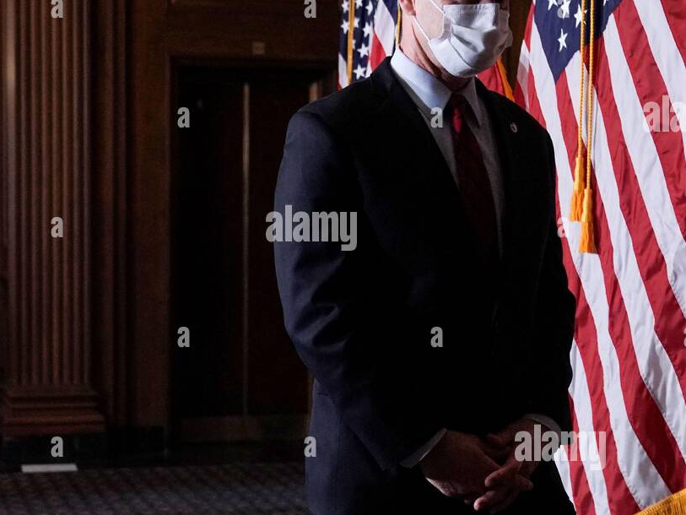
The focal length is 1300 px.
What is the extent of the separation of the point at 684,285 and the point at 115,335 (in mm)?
5022

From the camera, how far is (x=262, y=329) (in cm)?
859

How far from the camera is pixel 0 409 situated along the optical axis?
797 centimetres

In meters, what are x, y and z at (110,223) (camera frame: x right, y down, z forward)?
(-1.43, -0.21, 7.99)

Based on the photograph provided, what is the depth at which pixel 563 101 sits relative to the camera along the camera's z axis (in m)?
4.27

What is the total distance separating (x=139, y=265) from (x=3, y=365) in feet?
5.14

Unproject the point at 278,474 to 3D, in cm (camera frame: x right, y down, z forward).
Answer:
(-37, 124, 743)

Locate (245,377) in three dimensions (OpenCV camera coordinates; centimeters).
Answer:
(-64, 79, 857)

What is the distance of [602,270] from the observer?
404cm

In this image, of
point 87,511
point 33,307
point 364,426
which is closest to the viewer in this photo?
point 364,426

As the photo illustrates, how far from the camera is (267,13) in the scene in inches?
326

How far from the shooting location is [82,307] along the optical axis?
26.0 feet

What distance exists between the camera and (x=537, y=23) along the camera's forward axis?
175 inches

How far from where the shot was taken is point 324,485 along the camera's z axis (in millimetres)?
2089

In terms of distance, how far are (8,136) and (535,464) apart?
6.35m

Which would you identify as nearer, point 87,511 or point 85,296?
point 87,511

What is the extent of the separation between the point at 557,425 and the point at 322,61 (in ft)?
21.1

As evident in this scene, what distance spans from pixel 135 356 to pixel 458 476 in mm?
6316

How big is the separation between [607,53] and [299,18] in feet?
14.8

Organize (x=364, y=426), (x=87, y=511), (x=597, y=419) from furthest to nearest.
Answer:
(x=87, y=511) > (x=597, y=419) > (x=364, y=426)

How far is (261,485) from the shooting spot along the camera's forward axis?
7115 mm

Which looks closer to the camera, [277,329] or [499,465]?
[499,465]

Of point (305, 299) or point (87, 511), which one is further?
point (87, 511)
